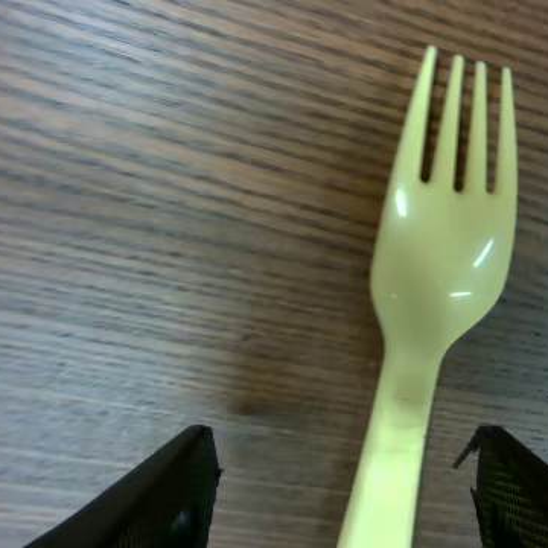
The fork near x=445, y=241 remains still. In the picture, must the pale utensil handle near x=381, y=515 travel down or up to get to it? up
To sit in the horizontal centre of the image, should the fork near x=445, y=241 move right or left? left
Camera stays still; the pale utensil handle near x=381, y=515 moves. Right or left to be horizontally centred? left
